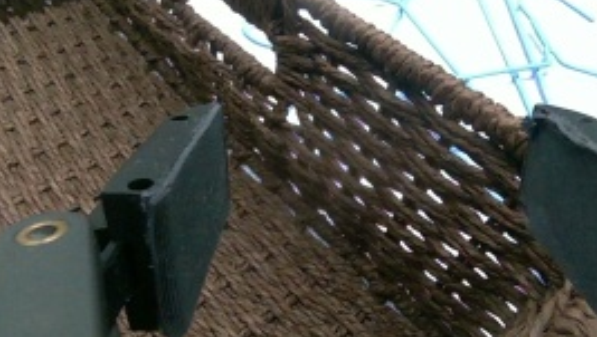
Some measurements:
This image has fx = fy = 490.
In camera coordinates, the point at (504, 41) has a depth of 373 millimeters.
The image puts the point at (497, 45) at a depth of 368 millimeters.
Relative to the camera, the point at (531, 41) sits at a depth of 375 millimeters.
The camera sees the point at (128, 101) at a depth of 297 millimeters.
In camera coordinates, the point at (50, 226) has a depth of 79 millimeters.
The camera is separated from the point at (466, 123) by 147 millimeters.
